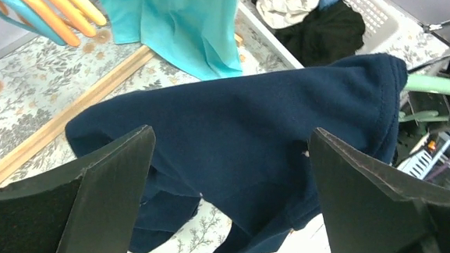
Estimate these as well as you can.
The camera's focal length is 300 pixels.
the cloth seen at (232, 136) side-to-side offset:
0.2 centimeters right
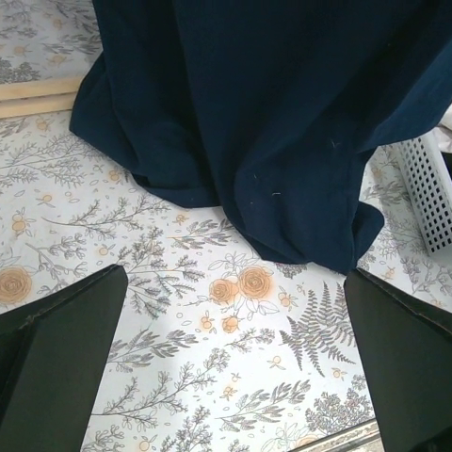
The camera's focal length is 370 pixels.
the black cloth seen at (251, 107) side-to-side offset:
1.4 centimeters right
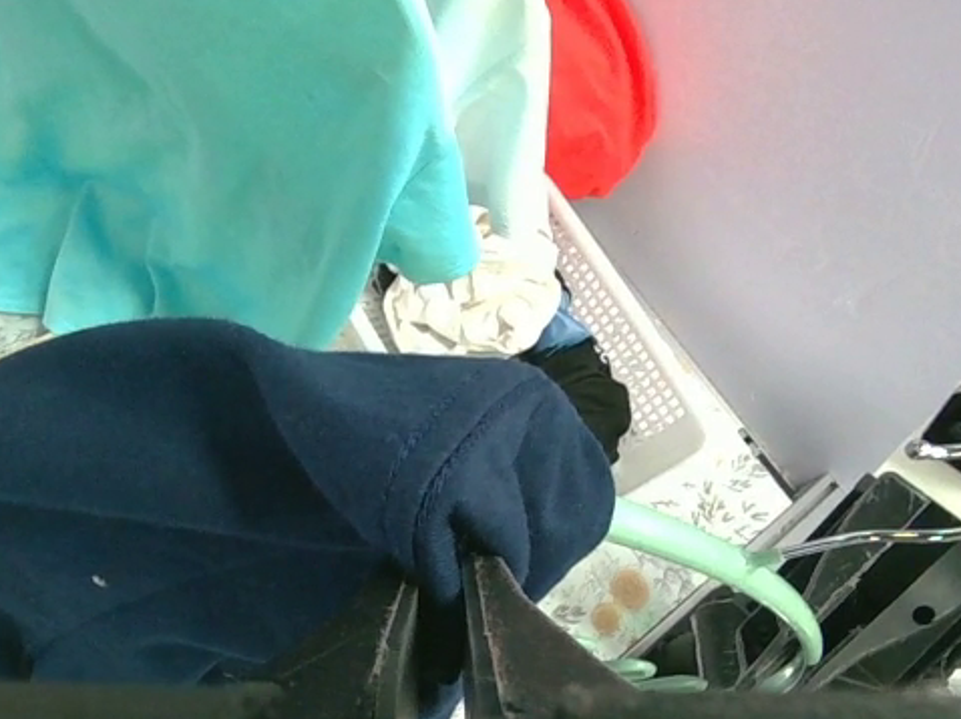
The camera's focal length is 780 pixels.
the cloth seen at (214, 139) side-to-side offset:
12.0 centimeters left
